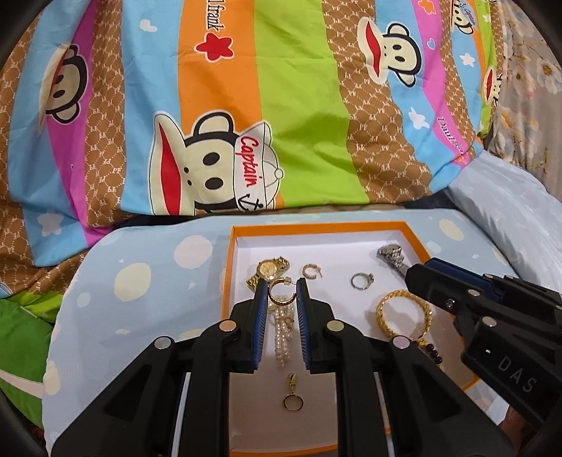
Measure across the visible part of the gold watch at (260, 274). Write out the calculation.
Real size ≈ 4.5 cm
Opposite edges: (246, 283), (286, 259)
Size in the image = sqrt((286 - 246)^2 + (283 - 259)^2) = 47 px
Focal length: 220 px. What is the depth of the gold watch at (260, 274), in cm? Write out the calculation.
Distance = focal length * real size / size in the image = 220 * 4.5 / 47 = 21.1 cm
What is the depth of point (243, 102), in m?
0.294
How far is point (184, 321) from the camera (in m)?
0.166
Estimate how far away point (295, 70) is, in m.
0.300
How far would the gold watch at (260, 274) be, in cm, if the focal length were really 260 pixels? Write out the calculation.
Distance = focal length * real size / size in the image = 260 * 4.5 / 47 = 24.9 cm
